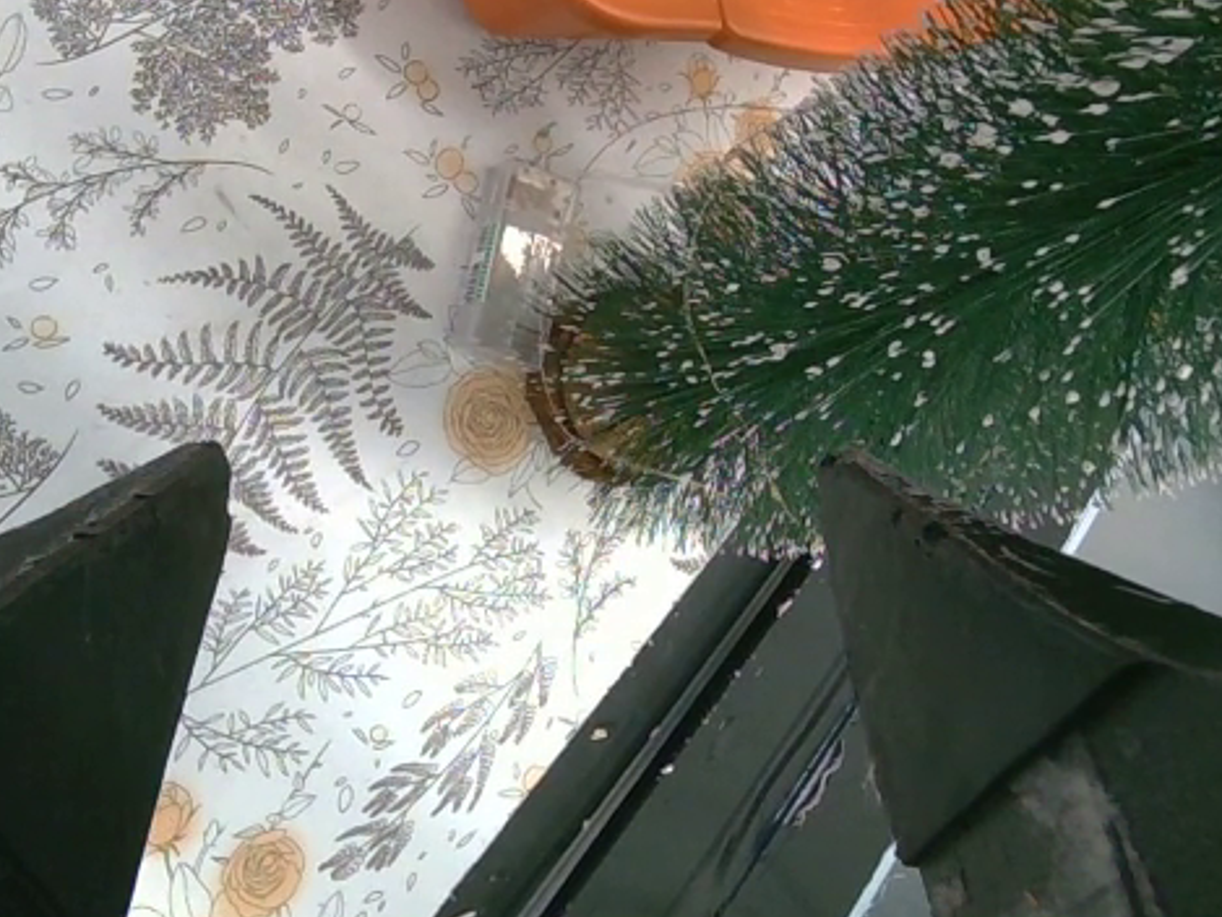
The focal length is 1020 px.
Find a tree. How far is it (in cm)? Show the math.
Location: (1033, 264)
Opposite edges: (921, 32), (1203, 473)
Size in the image = √((1203 − 921)² + (473 − 32)²) = 523 px
True size ≈ 9.5 cm
Distance = focal length × true size ÷ size in the image = 1020 × 9.5 ÷ 523 = 18.5 cm
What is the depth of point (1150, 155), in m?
0.15
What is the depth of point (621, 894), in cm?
39.6
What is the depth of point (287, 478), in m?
0.35
